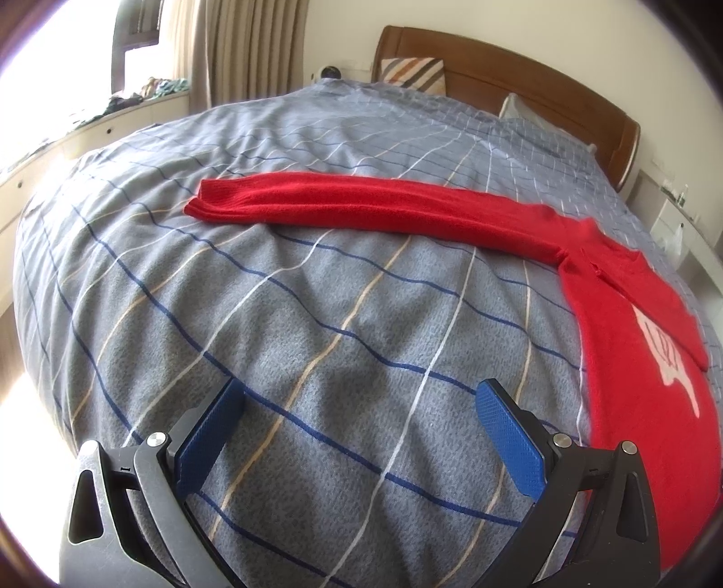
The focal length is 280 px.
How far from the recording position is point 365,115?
559 millimetres

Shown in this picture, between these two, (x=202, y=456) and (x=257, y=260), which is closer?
(x=202, y=456)

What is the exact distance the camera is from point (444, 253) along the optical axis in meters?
0.179

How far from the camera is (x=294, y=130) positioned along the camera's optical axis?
1.176 ft

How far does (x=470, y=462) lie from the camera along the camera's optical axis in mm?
91

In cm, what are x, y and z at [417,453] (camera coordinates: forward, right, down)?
(9.4, 2.3, 5.9)

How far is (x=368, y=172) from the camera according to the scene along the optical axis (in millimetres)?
269

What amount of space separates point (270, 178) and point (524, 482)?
0.257 meters

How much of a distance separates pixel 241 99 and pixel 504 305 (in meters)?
2.037

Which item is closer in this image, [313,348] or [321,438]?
[321,438]

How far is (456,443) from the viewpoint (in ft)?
0.317

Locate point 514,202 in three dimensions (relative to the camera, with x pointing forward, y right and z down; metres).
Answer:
(0.284, 0.190, -0.118)

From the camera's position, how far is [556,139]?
976 millimetres

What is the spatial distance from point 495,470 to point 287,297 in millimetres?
124

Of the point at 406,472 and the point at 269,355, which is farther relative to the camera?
the point at 269,355

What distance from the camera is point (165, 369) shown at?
9.5 centimetres

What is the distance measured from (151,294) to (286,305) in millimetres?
74

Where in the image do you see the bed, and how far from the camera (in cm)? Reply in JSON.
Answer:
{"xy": [316, 316], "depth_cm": 13.4}
